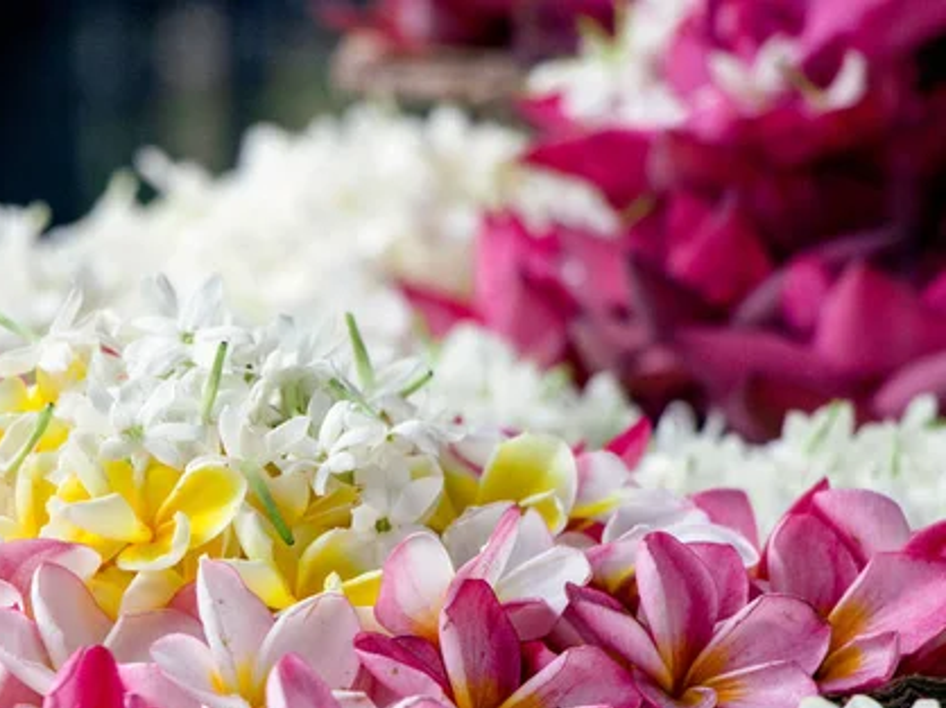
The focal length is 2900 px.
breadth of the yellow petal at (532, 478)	2.1 cm
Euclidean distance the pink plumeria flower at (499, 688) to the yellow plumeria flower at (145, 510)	10.5 cm
